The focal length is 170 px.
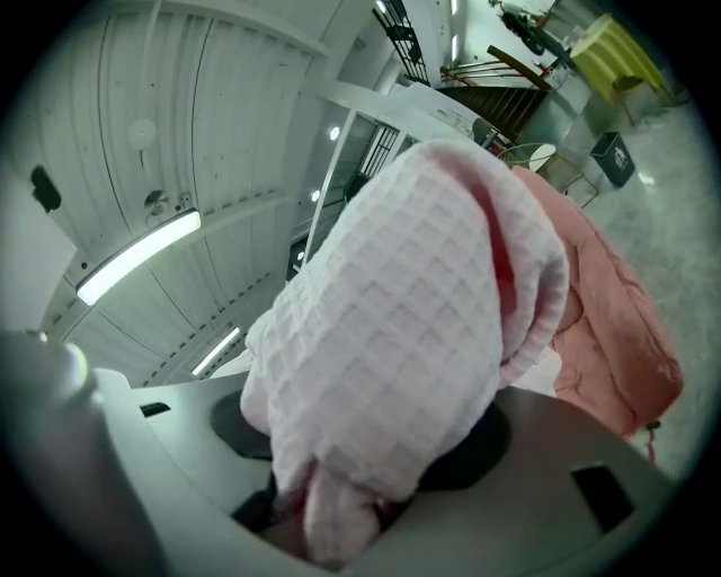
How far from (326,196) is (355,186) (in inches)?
12.69

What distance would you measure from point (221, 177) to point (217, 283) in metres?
1.518

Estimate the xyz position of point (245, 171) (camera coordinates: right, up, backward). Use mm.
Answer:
(-1247, 1218, -1456)

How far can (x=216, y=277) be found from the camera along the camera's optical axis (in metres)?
2.009

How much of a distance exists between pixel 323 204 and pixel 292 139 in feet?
3.613

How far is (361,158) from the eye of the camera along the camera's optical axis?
1526 mm

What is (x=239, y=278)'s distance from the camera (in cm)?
252.2

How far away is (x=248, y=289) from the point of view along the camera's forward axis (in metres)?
2.940

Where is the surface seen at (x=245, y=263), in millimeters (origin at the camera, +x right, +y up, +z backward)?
(-1834, 321, -2430)

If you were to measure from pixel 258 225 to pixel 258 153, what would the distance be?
3.409 feet

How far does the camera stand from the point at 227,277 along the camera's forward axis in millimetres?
2217

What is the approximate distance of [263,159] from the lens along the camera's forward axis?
1543 millimetres

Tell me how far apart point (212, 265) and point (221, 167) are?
124.2cm

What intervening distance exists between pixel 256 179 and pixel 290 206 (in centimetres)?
73.4

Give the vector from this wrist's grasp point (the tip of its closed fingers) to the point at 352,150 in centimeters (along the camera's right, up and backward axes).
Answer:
(-5.4, 121.5, -116.0)

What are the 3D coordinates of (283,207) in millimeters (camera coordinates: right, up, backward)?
(-1162, 1156, -2363)

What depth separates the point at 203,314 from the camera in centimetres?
207.6

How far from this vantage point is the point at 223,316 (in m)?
2.591

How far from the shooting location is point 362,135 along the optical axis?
1.221 meters
